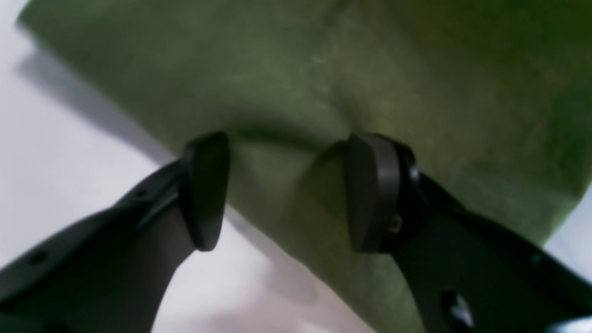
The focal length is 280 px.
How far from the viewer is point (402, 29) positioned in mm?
115

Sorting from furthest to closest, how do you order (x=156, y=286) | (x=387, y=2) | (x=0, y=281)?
(x=387, y=2)
(x=156, y=286)
(x=0, y=281)

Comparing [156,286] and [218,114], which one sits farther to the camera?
[218,114]

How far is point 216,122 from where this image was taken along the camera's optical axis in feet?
0.38

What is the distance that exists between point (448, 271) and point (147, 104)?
127 millimetres

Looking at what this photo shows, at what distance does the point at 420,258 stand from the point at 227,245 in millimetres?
85

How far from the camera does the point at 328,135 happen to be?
11.5 cm

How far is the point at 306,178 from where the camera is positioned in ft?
0.38

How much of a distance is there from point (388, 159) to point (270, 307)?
0.09 metres

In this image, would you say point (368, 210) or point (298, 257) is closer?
point (368, 210)

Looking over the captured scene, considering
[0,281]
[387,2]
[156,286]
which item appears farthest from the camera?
[387,2]

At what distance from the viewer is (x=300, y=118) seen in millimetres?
113

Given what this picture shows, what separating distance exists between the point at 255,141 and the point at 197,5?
0.201 feet

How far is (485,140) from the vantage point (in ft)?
0.38

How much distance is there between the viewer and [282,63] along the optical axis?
0.377 feet

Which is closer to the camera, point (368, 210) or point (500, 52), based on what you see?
point (368, 210)

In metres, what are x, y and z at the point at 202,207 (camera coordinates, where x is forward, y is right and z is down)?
(0.088, -0.030, 0.013)

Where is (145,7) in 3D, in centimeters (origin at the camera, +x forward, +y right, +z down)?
(11.5, -6.3, -6.6)

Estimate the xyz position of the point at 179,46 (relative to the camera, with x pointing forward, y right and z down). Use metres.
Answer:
(0.115, -0.048, -0.050)

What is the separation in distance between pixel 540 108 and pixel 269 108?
4.33 inches

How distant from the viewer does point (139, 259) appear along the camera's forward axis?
0.217ft

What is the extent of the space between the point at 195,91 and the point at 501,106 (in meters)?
0.13

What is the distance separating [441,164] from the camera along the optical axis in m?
0.12
